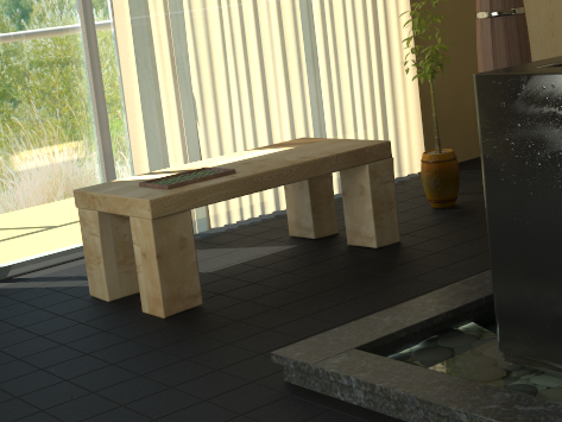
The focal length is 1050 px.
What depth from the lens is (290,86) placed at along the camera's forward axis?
16.1 ft

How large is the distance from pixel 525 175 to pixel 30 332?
5.85ft

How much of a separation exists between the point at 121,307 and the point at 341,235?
1.09 m

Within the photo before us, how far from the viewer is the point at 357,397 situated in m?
2.59

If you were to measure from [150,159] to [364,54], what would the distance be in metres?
1.35

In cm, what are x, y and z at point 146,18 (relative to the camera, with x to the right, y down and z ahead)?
(-57, -81, 439)

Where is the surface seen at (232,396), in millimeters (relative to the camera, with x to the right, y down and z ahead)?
(-127, 475, 2735)

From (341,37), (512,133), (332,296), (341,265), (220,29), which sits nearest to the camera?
(512,133)

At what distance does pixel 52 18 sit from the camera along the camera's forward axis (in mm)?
4339

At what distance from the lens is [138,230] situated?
349 centimetres

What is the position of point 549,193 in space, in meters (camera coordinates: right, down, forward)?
(0.62, -0.04, 2.49)

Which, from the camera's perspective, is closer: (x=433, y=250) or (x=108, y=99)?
(x=433, y=250)

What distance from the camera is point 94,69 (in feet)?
14.7

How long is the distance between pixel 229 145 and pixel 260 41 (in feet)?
1.65

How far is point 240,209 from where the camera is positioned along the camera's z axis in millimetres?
4801

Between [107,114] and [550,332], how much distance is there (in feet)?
8.22

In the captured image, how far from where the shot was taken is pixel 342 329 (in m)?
2.91

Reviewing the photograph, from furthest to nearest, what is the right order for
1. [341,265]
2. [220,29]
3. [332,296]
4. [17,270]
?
1. [220,29]
2. [17,270]
3. [341,265]
4. [332,296]

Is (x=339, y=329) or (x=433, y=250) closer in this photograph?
(x=339, y=329)

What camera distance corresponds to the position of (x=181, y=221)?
3.49m

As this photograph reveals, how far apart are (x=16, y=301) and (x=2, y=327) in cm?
33

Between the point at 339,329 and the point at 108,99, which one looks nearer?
the point at 339,329

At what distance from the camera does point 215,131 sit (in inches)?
184
